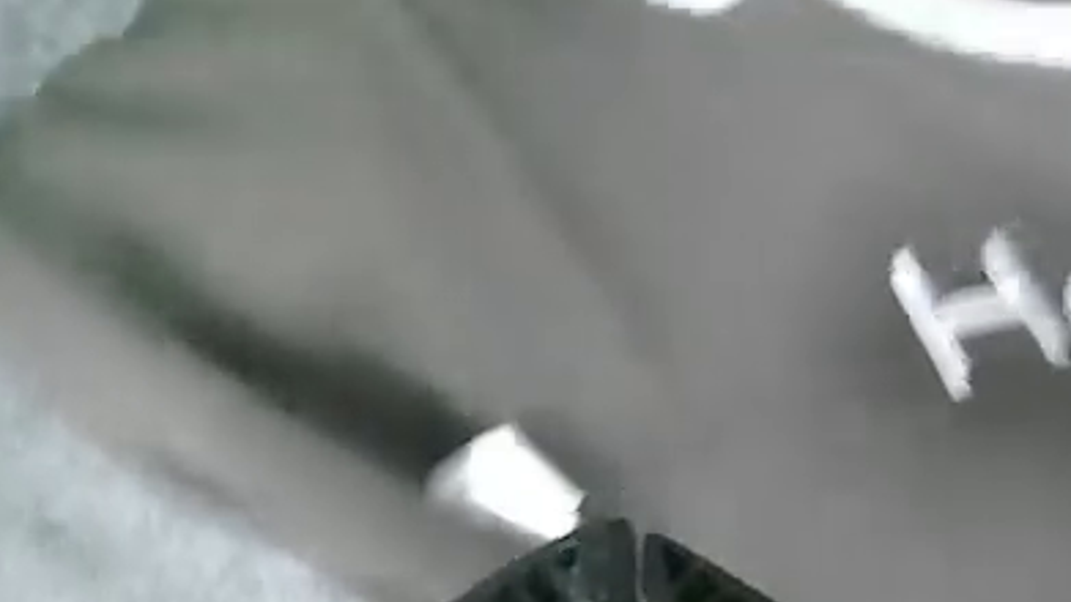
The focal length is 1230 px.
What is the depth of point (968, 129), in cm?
16.4
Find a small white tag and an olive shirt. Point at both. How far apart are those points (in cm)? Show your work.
Small white tag: pixel (513, 482), depth ≈ 16.9 cm
Olive shirt: pixel (639, 225), depth ≈ 16.9 cm
Difference in the image plane ≈ 3.9 cm
Depth difference = 16.9 − 16.9 = 0.0 cm
Straight-line distance = √(difference in the image plane² + depth difference²) = √(3.9² + 0.0²) = 3.9 cm
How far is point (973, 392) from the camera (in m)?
0.18
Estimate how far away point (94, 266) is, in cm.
14.5
